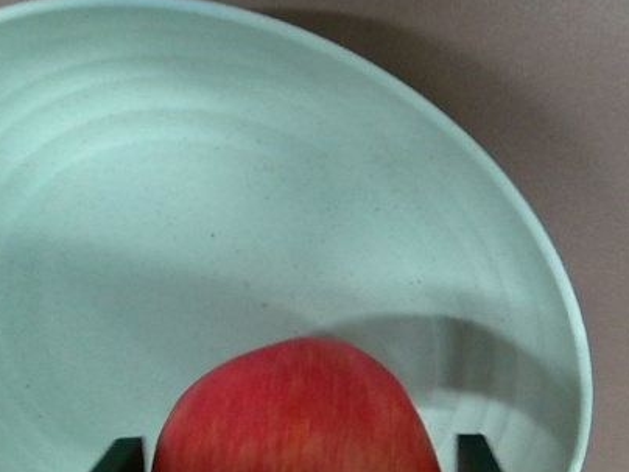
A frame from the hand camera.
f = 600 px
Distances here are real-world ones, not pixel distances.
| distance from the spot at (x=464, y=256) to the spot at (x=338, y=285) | 3.7 cm |
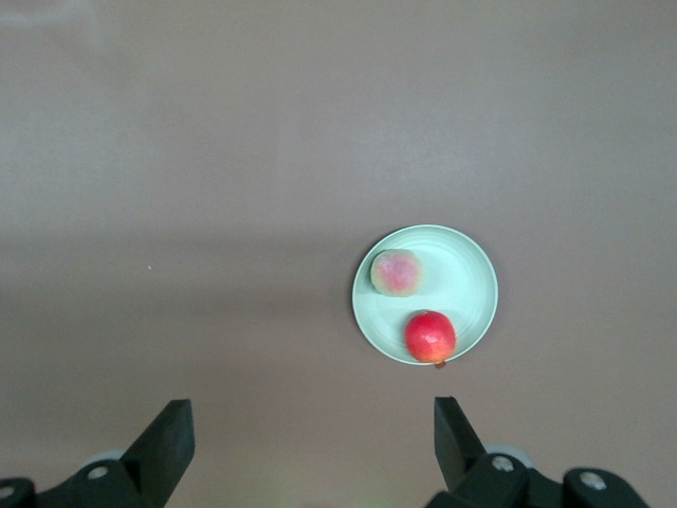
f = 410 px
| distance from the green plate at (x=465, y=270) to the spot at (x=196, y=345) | 46.3 cm |
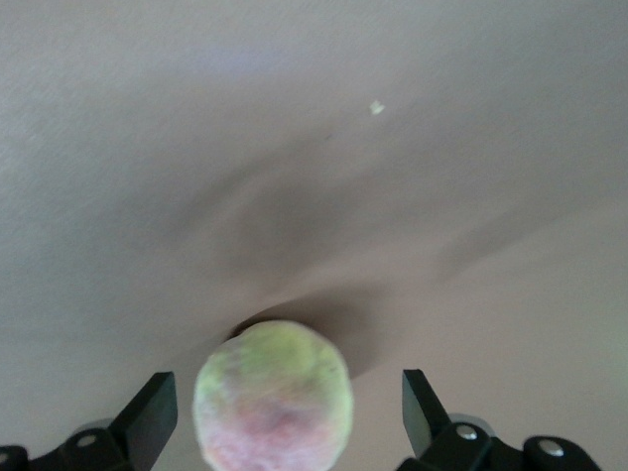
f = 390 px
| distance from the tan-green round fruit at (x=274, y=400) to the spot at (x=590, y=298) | 19.8 cm |
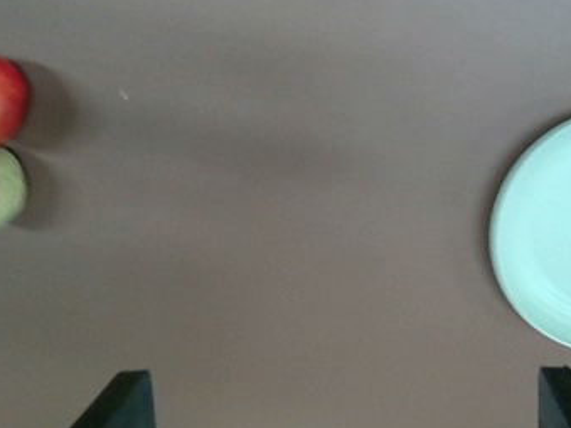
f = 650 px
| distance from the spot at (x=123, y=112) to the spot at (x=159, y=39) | 7.3 cm |
